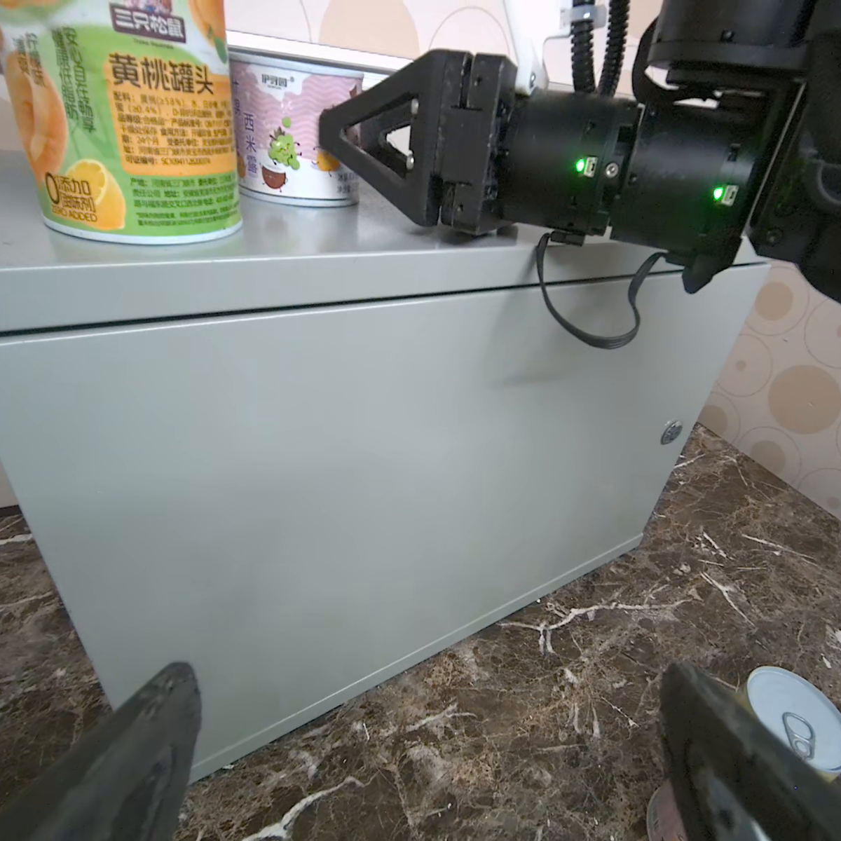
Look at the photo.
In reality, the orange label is 4 centimeters wide.
